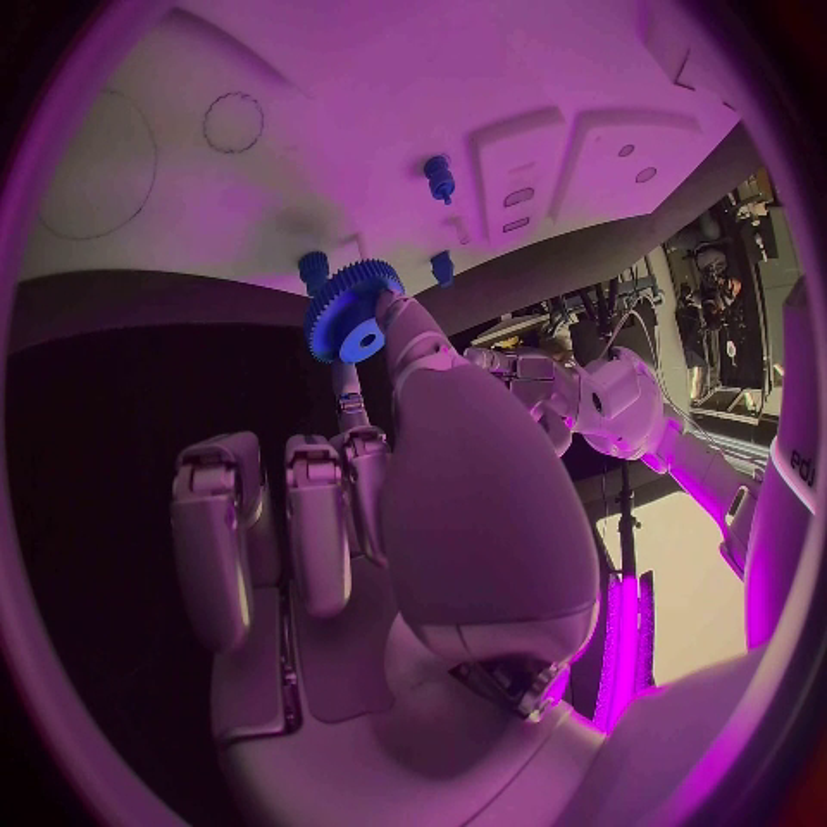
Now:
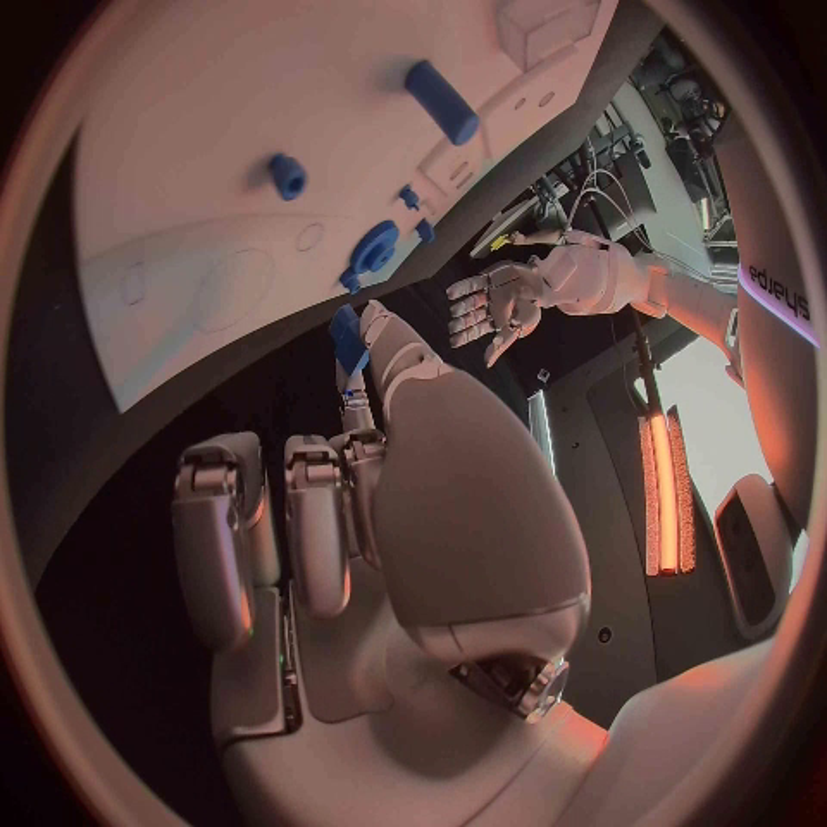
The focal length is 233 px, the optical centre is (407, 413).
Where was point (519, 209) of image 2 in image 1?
[528, 320]
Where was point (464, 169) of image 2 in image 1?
[523, 202]
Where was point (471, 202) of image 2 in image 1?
[502, 273]
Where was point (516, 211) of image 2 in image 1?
[524, 320]
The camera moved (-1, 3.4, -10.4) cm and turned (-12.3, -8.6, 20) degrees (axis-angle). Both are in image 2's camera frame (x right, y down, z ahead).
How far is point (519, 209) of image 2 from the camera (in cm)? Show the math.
Same point in image 1: (528, 320)
Lens distortion: too large to triangulate
Estimated depth ≈ 117.5 cm
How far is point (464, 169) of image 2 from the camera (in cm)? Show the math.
Same point in image 1: (523, 202)
Lens distortion: too large to triangulate
Estimated depth ≈ 19.5 cm
